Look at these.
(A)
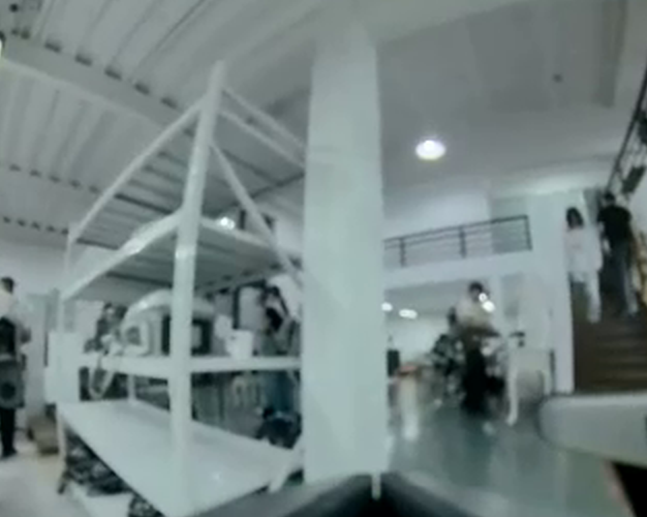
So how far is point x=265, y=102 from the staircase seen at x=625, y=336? Around 418 cm.
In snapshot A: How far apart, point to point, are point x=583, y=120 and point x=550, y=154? Looks like 110 cm.
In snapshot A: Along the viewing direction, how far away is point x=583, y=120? It's about 514 cm away.
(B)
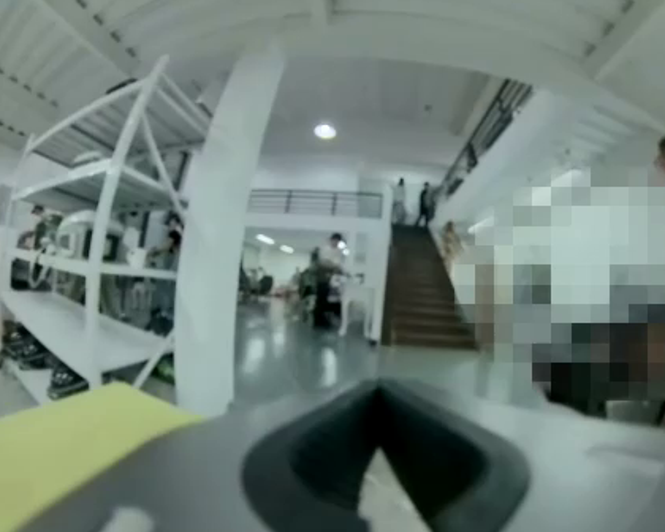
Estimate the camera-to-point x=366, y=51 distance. Approximately 129 cm.
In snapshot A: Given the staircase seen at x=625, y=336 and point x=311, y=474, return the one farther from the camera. The staircase seen at x=625, y=336 sits farther back.
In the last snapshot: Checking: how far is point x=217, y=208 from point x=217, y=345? Somewhere around 71 cm.
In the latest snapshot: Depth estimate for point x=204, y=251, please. Maybe 116 cm.
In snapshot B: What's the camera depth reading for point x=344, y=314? It's 342 cm away.
